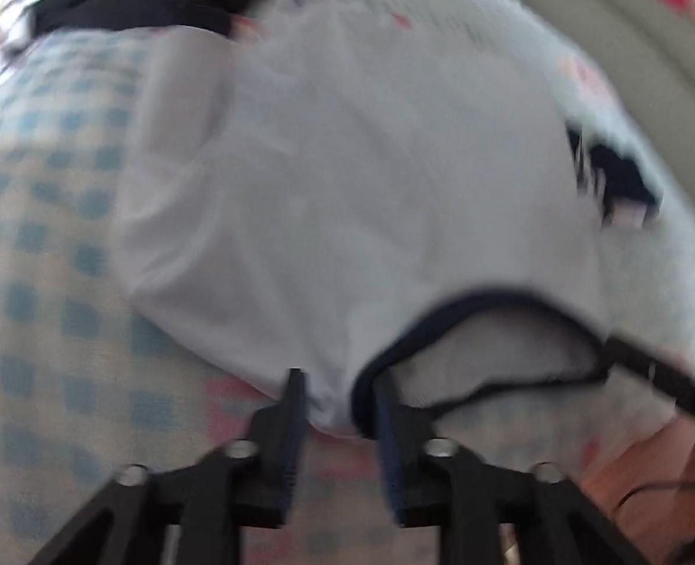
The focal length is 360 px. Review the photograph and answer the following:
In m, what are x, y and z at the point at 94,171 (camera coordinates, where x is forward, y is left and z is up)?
(0.136, 0.120, 0.054)

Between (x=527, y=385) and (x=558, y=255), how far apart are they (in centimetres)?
10.1

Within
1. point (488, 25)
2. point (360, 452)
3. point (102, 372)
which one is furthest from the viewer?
point (488, 25)

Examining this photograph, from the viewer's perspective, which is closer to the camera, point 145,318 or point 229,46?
point 145,318

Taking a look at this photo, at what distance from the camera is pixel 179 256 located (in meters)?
0.128

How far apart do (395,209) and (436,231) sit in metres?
0.026

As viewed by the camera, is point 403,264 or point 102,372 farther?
point 403,264

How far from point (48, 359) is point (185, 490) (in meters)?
0.087

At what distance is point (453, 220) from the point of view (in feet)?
0.647

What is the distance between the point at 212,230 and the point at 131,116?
0.097 m

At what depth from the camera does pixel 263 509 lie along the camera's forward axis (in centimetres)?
6.3

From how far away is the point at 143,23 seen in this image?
205 mm

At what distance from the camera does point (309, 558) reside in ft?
0.380

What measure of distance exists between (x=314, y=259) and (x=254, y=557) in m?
0.127

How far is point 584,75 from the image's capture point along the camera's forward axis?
21.27 inches

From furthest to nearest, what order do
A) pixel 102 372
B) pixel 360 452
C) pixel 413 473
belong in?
pixel 360 452, pixel 102 372, pixel 413 473

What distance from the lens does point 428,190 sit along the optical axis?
19.8 centimetres

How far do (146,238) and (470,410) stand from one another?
0.551 ft

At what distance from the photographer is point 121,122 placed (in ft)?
0.498

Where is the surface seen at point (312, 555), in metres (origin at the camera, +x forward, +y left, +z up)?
(0.117, 0.013, -0.111)

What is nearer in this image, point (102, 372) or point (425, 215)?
point (102, 372)

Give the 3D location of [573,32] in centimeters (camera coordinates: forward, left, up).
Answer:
(79.9, -74.6, 81.6)

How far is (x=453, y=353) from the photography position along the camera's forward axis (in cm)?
16.6
